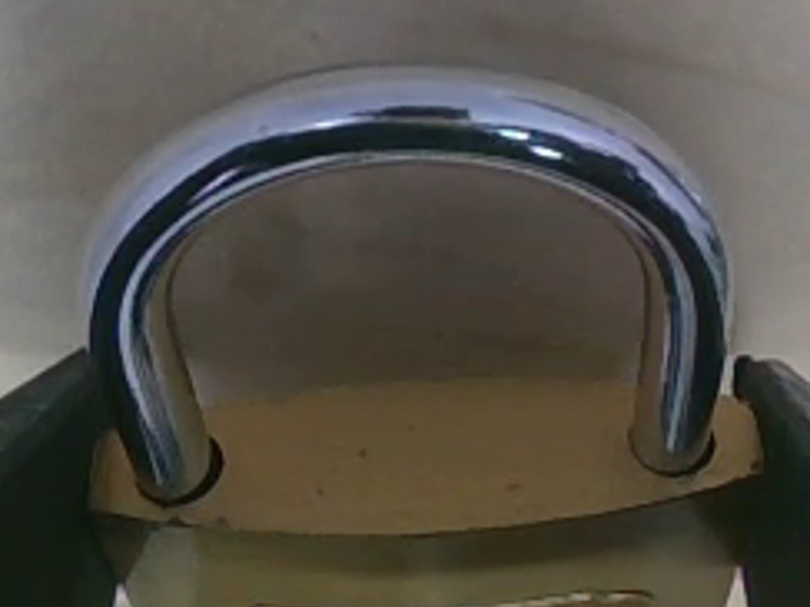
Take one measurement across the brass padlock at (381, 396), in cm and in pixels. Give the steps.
True span ≈ 5.4 cm
Endpoints: (116, 408), (720, 382)
Span in the image = sqrt((720 - 116)^2 + (408 - 382)^2) = 605 px
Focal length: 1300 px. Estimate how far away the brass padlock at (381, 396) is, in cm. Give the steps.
Depth = focal length * true span / span in the image = 1300 * 5.4 / 605 = 11.6 cm
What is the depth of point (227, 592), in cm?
12.4
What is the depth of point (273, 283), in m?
0.14
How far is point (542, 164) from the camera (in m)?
0.10
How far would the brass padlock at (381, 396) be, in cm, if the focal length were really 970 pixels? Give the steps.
Depth = focal length * true span / span in the image = 970 * 5.4 / 605 = 8.7 cm
